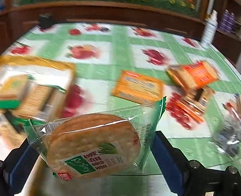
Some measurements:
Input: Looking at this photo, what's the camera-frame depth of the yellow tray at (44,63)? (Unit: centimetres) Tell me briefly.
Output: The camera is 28.0 centimeters from the yellow tray at (44,63).
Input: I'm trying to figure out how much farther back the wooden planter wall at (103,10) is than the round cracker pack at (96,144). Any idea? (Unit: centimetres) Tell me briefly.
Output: 98.9 centimeters more distance.
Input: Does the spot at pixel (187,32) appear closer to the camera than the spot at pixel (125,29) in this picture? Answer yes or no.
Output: No
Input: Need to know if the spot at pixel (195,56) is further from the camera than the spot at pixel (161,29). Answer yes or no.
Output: No
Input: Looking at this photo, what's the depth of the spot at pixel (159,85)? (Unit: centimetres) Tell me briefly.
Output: That's 30.1 centimeters.
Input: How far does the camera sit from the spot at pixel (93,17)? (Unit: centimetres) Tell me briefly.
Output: That's 111.0 centimeters.
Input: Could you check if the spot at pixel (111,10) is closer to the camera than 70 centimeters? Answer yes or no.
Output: No
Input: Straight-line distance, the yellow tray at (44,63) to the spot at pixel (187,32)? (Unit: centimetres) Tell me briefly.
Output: Straight line: 136.9 centimeters.
